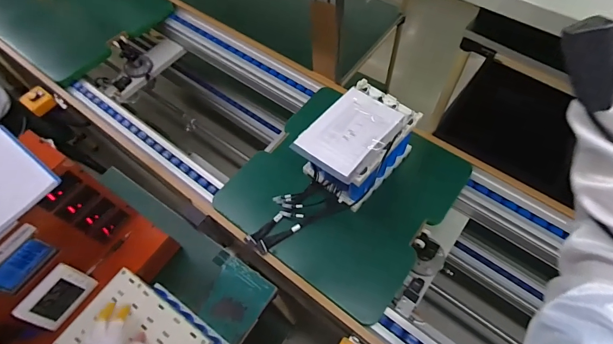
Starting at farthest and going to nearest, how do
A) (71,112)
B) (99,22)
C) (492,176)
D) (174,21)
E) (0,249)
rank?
(99,22) → (174,21) → (71,112) → (492,176) → (0,249)

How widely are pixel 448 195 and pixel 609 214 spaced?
1.873 feet

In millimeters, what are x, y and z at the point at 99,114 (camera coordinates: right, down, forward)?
(-631, -175, 1087)

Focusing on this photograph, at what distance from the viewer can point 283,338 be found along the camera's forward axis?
1.285 metres

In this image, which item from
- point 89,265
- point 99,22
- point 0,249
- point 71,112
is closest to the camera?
point 0,249

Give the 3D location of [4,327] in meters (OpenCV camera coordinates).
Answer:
(-0.571, 0.295, 0.673)

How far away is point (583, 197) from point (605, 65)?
0.379 feet

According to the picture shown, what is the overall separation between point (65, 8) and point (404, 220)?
1532 mm

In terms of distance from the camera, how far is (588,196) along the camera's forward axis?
0.301 meters

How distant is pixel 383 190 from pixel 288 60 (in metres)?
0.539

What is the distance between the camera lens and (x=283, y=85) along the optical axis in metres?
1.149

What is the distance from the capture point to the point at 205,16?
1.290 m

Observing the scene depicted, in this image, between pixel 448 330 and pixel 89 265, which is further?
pixel 448 330

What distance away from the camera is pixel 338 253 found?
0.812 metres

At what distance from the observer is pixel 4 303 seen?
2.162ft

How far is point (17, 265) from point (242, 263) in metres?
0.428

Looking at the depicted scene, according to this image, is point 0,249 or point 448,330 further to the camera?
point 448,330

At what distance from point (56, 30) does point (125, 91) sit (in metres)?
0.488

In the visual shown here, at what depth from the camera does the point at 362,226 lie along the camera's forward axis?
0.823m

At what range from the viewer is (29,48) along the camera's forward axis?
4.551ft

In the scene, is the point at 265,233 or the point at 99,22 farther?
the point at 99,22

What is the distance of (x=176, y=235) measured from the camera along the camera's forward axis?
96.3cm

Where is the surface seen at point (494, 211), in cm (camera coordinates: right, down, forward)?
(49.0, 10.3, 89.1)
